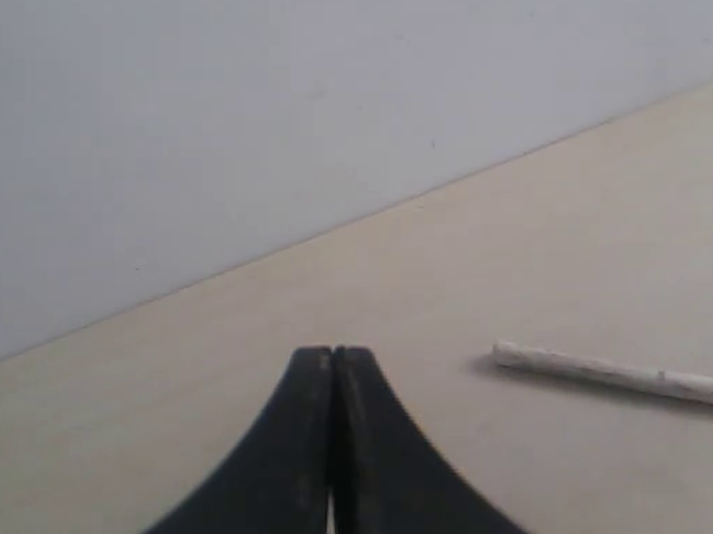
Out of the surface at (580,33) and the surface at (614,328), the one further from the camera is the surface at (580,33).
In camera coordinates, the surface at (391,251) has a depth of 54 cm.
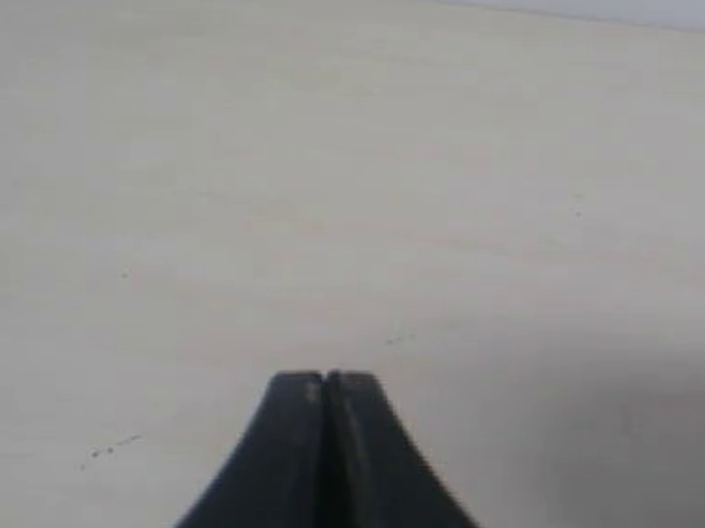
Out of the surface at (132,139) and the surface at (606,40), the one further from the camera is the surface at (606,40).
In camera coordinates, the surface at (352,496) has a depth of 9 cm.
